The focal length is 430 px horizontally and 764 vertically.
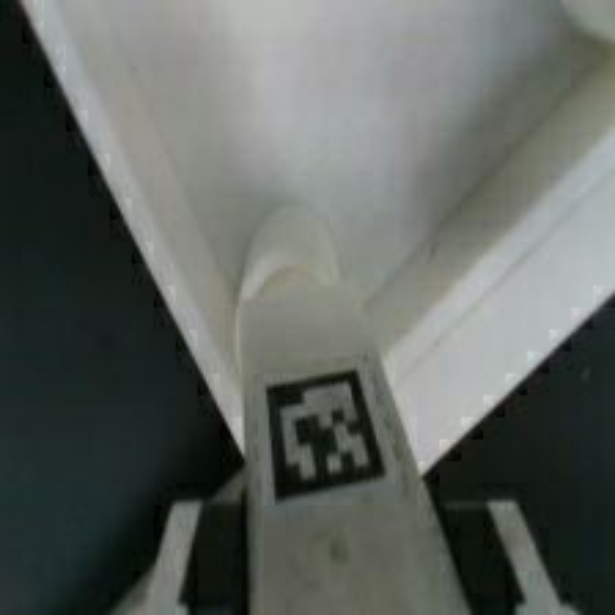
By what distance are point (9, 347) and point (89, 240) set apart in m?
0.041

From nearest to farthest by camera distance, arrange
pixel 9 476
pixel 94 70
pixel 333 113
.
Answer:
1. pixel 94 70
2. pixel 333 113
3. pixel 9 476

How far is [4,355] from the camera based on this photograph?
158mm

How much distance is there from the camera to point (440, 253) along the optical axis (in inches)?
5.46

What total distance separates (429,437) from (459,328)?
2.2cm

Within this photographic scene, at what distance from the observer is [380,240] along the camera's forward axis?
14.9 centimetres

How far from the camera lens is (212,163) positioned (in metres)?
0.142

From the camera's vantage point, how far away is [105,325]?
0.156m

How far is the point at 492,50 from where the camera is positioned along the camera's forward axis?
0.137 m

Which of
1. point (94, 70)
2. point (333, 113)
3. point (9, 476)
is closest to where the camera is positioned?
point (94, 70)

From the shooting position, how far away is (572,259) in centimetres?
12.5

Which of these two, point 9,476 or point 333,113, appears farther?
point 9,476

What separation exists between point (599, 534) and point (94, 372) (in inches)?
8.10

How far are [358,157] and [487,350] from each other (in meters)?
0.053

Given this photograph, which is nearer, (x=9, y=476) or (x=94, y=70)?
(x=94, y=70)

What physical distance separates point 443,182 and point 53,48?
0.116 metres

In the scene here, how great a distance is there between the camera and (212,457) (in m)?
0.170

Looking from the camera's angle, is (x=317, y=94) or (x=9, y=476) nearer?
(x=317, y=94)

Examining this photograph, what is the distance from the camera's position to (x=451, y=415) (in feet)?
0.442

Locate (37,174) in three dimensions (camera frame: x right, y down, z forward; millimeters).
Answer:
(-91, -24, 144)

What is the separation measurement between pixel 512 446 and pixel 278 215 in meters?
0.105

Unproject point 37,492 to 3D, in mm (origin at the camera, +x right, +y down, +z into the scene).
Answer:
(-109, 42, 172)

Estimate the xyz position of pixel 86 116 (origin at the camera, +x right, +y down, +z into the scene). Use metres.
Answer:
(-0.058, -0.027, 0.112)
